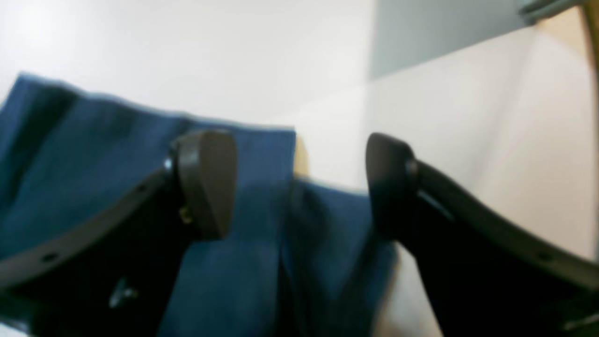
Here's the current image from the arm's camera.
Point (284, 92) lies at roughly 0.177 m from the camera.
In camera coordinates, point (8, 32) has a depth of 0.149 m.
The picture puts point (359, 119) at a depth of 0.186 m.
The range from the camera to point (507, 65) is 0.210 m.
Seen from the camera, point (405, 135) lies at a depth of 0.191 m.
